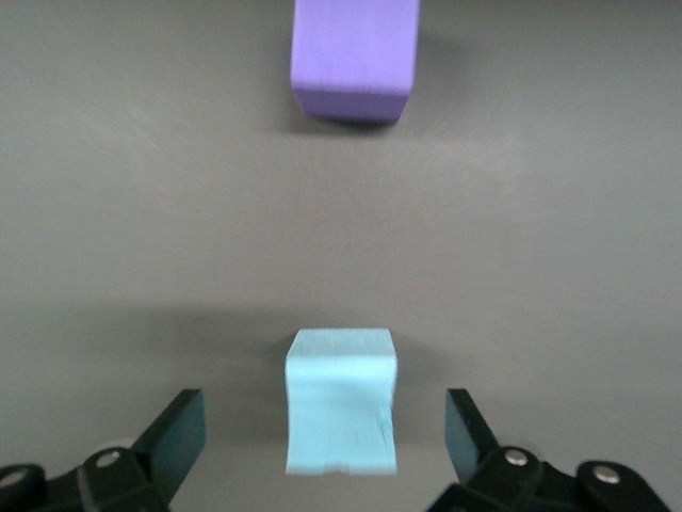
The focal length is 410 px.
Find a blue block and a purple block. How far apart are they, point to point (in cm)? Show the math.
Blue block: pixel (341, 411), depth ≈ 19.2 cm
Purple block: pixel (354, 56), depth ≈ 21.0 cm
Offset across the image ≈ 17.5 cm
Depth offset = 21.0 - 19.2 = 1.8 cm
Distance = √(offset across the image² + depth offset²) = √(17.5² + 1.8²) = 17.6 cm
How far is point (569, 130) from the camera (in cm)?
26.7
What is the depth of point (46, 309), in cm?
27.6
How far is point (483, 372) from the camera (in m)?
0.277
